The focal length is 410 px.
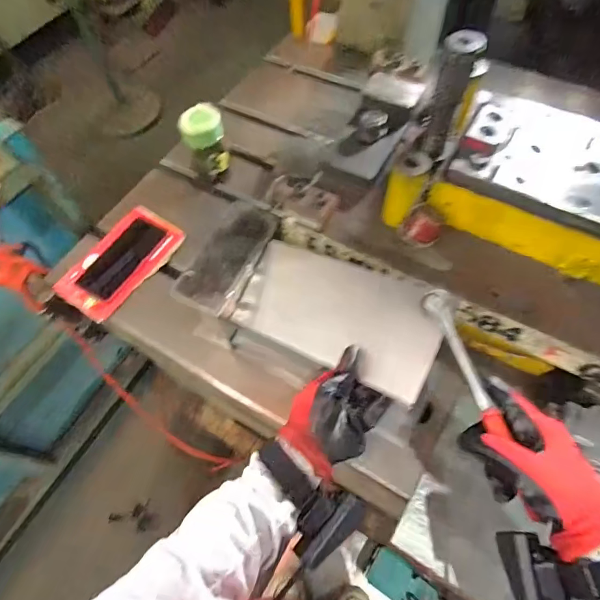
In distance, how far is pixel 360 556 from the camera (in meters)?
1.185

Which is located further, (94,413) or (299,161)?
(94,413)

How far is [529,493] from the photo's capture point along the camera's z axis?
31.9cm

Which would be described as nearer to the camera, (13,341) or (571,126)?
(571,126)

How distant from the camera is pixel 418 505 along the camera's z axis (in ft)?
1.661

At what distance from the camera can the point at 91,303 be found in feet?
2.156

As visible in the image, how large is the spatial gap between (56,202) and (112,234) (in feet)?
1.287

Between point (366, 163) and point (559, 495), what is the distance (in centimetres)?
46.6

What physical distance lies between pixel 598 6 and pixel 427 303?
6.270 feet

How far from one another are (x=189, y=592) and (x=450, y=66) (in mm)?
559

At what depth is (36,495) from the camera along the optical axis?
4.542 feet

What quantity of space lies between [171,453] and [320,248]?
4.561ft

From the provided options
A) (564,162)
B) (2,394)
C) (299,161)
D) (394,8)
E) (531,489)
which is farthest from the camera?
(2,394)

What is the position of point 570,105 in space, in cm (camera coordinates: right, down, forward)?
(80.1, -57.7, 121.7)

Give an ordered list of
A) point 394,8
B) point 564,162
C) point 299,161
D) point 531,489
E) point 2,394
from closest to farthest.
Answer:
1. point 531,489
2. point 564,162
3. point 299,161
4. point 394,8
5. point 2,394

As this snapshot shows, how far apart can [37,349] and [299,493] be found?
1.006 m

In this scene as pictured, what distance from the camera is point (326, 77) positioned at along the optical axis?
936 millimetres

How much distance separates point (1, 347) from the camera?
1.084 metres

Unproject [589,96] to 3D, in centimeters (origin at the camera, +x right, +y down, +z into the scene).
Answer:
(90.1, -63.4, 128.1)

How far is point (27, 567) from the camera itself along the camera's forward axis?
1403 mm

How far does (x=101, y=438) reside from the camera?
5.081 feet

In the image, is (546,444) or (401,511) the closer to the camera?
(546,444)

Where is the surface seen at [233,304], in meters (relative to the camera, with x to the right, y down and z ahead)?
(-0.088, 0.006, 0.541)
